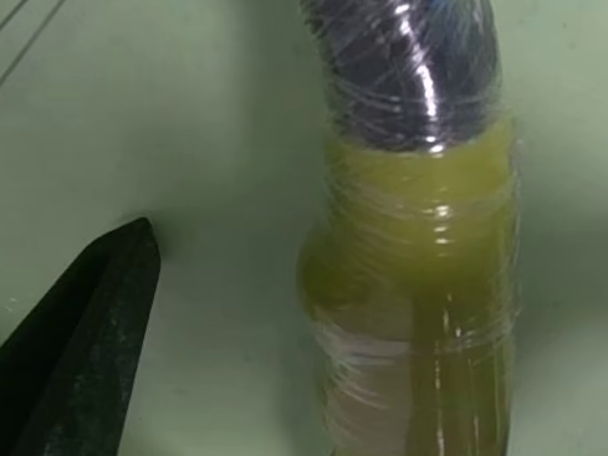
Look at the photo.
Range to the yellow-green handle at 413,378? about 10.1 cm
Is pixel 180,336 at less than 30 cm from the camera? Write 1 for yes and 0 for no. 1
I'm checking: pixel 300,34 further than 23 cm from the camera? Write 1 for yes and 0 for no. 0
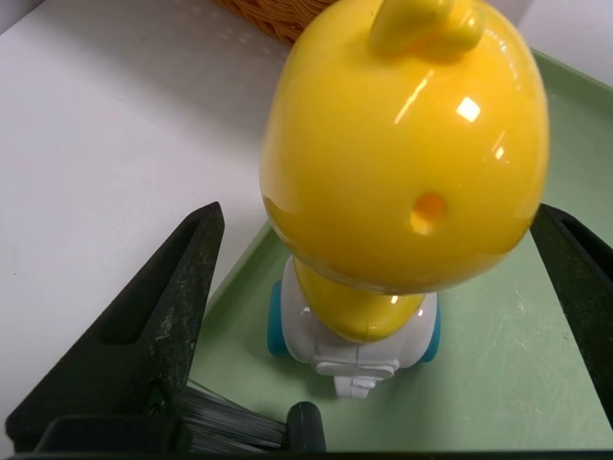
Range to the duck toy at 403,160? about 5.6 cm
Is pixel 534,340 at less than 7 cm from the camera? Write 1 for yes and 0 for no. 0
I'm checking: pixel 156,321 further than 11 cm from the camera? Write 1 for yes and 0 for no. 0
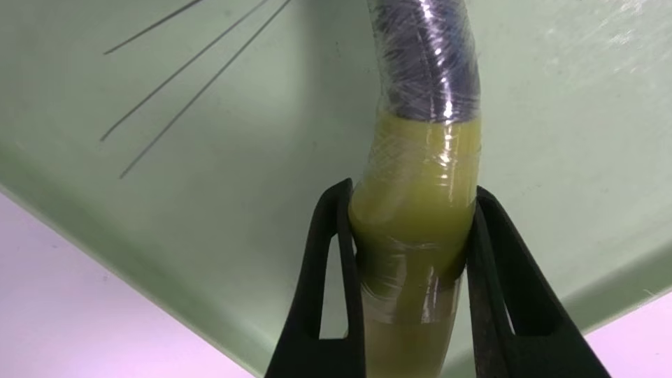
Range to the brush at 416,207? about 9.9 cm
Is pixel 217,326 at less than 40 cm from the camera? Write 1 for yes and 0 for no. 1
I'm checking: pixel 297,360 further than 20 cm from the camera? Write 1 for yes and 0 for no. 0
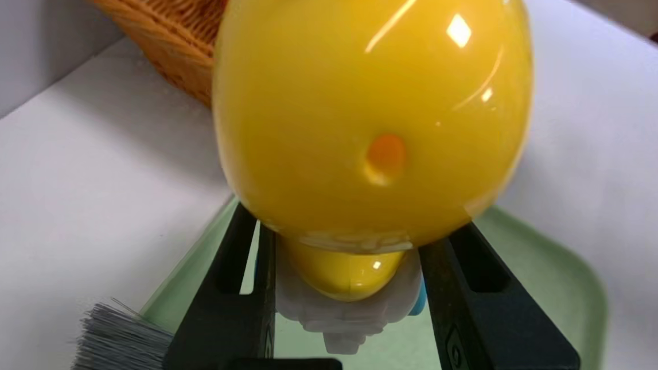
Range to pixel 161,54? about 24.8 cm
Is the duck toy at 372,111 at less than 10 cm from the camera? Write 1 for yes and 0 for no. 1
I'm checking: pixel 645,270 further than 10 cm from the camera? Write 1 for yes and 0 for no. 1
